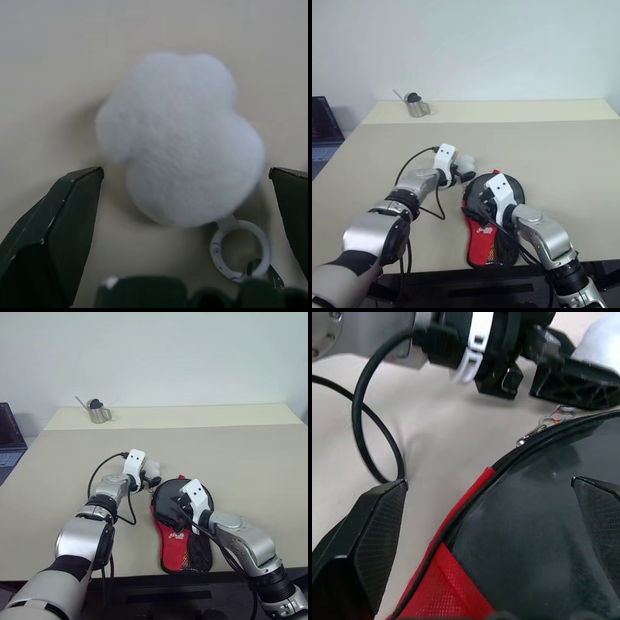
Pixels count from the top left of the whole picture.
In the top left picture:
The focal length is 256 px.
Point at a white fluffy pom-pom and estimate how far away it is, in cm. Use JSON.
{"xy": [180, 136], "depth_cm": 7.9}
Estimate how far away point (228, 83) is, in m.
0.086
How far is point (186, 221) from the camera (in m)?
0.084
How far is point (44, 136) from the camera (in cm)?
10.7
